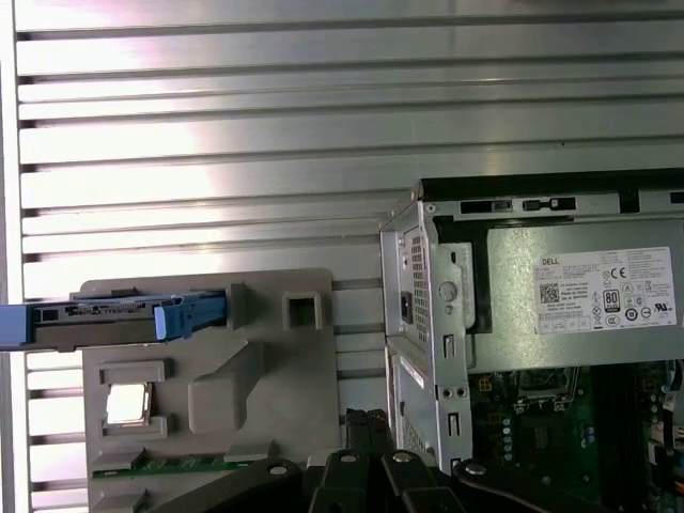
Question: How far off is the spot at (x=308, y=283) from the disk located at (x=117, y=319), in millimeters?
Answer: About 176 mm apart.

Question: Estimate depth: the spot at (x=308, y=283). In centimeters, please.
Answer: The depth is 37.0 cm.

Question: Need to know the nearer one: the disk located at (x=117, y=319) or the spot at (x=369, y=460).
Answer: The spot at (x=369, y=460) is closer.

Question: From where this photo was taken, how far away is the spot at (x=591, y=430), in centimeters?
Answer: Estimated at 35.4 cm.

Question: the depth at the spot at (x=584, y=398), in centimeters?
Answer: That's 36.2 cm.

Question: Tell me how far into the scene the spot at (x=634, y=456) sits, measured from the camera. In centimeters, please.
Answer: Its depth is about 36.0 cm.

